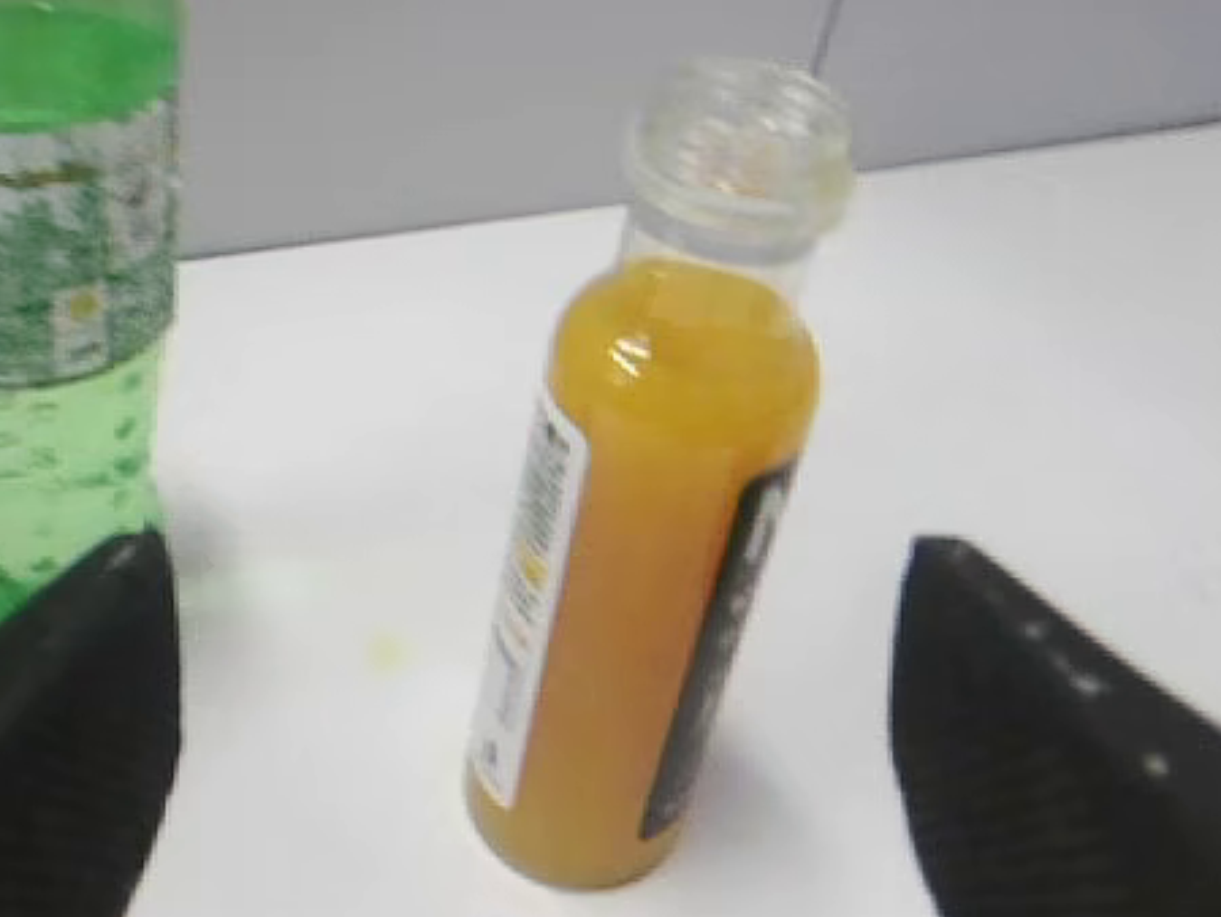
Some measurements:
- How wide is the juice from the gripper's point of view?
- 49 millimetres
- what's the real distance the juice located at (647, 590) to the green bottle located at (20, 210)
- 140 millimetres
